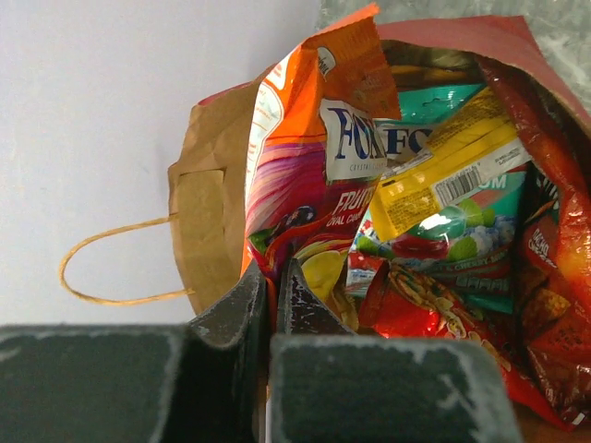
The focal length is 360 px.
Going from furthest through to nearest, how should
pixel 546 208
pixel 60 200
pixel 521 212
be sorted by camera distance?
pixel 60 200 > pixel 521 212 > pixel 546 208

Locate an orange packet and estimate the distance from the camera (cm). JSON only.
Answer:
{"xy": [306, 158], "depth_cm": 11.5}

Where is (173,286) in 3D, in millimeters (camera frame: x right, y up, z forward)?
(-165, -85, 490)

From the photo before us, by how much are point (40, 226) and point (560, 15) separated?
1.586 feet

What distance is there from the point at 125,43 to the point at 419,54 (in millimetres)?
255

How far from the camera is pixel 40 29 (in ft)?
0.896

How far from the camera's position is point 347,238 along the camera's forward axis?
0.160m

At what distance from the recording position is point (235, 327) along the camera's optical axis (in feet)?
0.272

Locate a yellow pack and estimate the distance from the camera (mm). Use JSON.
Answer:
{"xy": [443, 180], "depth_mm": 237}

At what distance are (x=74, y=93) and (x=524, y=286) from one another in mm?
391

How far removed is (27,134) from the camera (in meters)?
0.297

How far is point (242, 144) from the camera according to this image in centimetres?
31.2

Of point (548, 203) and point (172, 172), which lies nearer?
point (548, 203)

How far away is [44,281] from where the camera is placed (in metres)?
0.363

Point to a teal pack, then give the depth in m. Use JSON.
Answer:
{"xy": [462, 230], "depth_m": 0.265}

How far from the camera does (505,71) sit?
167 millimetres

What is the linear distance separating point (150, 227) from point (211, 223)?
128 mm

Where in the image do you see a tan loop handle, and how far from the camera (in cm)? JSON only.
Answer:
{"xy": [110, 262], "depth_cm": 40.7}

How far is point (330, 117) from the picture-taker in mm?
123

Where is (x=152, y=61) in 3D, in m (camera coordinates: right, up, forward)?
(-0.134, 0.154, 0.340)

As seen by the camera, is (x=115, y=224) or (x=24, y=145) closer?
(x=24, y=145)

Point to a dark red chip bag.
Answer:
(554, 277)
